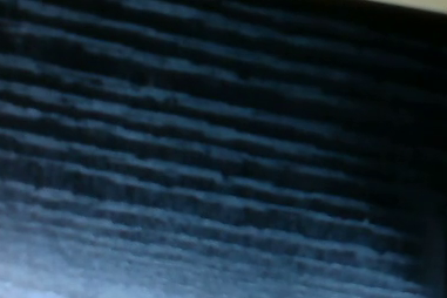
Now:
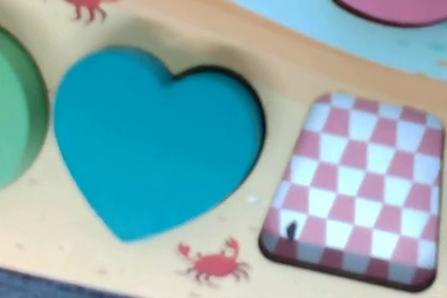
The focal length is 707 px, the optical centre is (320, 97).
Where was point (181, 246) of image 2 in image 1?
out of view
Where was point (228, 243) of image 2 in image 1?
out of view
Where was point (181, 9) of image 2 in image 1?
out of view
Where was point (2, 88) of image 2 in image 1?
out of view
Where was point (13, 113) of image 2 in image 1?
out of view
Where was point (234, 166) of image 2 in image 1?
out of view
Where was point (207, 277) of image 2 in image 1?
out of view
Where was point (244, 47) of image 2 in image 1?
out of view
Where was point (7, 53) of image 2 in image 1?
out of view
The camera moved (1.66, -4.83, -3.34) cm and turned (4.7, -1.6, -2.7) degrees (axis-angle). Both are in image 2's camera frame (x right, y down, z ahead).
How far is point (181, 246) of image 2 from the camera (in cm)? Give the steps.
Same point in image 1: out of view, so can't triangulate
Depth: about 13.0 cm
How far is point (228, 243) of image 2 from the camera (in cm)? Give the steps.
Same point in image 1: out of view, so can't triangulate
Depth: about 13.0 cm
